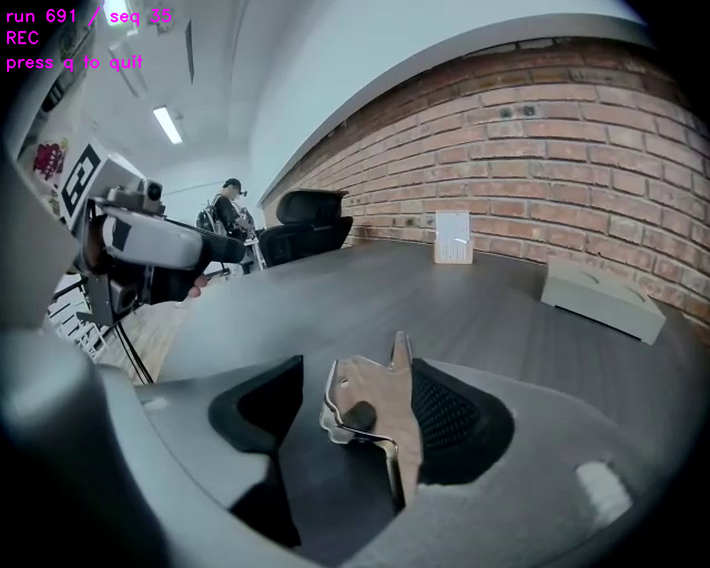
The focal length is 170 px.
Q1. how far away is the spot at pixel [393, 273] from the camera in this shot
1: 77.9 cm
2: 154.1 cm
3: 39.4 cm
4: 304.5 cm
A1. 3: 39.4 cm

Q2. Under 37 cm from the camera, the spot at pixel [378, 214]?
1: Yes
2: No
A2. 2: No

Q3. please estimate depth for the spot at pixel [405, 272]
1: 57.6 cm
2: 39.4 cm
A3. 2: 39.4 cm

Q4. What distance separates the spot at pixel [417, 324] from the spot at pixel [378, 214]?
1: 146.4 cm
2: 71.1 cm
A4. 2: 71.1 cm

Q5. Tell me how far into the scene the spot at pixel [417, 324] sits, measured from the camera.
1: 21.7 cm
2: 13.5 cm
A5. 1: 21.7 cm

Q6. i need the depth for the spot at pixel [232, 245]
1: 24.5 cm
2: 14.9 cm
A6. 2: 14.9 cm

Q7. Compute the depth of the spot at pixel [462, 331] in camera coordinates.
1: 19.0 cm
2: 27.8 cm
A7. 1: 19.0 cm

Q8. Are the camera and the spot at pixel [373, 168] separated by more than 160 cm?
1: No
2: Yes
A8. 1: No

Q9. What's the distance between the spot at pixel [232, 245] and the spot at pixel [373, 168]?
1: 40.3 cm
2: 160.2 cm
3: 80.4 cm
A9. 3: 80.4 cm

